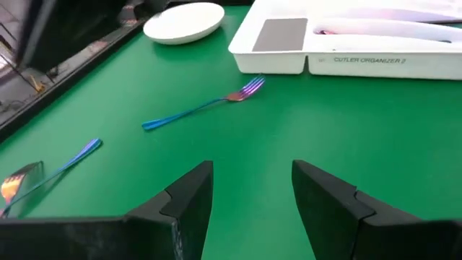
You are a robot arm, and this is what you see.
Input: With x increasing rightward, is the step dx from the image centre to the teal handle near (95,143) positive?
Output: No
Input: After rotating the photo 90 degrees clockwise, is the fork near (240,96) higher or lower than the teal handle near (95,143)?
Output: Lower
